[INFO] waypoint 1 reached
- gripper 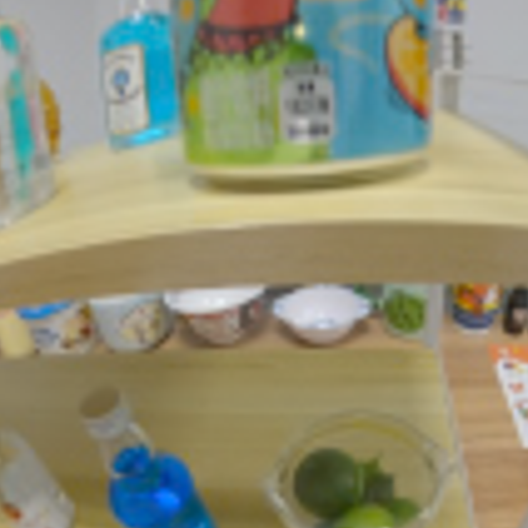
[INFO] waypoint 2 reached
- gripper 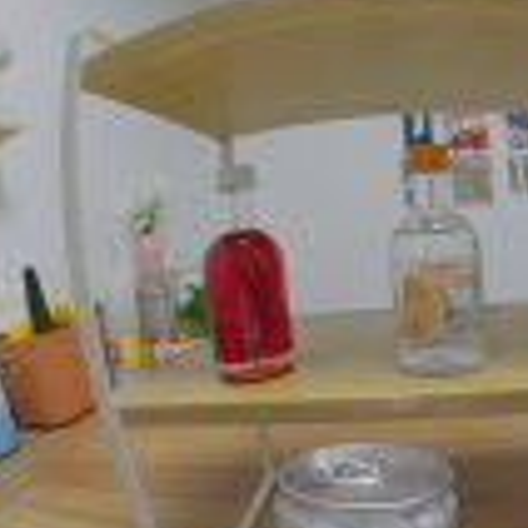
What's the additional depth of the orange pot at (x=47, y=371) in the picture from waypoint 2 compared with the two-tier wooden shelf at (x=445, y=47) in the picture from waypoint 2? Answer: 16.1 inches.
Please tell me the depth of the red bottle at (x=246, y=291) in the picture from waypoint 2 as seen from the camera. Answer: 7.4 inches.
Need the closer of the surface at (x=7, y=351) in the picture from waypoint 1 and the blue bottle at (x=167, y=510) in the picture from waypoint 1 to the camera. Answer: The blue bottle at (x=167, y=510) in the picture from waypoint 1.
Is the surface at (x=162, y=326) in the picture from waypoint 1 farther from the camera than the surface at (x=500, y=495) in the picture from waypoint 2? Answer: Yes.
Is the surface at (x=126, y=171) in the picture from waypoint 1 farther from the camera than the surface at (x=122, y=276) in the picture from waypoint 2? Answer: No.
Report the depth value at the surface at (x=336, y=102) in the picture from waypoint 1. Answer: 2.8 inches.
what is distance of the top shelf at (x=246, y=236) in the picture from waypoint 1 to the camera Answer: 2.7 inches.
